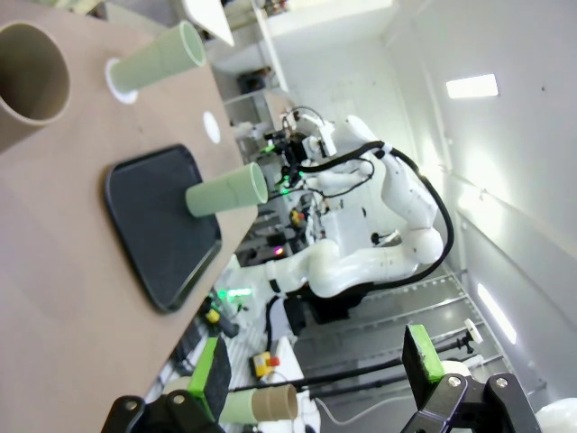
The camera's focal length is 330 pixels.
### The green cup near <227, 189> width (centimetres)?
7.1

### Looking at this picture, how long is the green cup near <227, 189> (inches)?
6.9

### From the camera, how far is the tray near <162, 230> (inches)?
22.4

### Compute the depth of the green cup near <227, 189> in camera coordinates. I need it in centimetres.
65.0

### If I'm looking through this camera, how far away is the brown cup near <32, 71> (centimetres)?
19.0

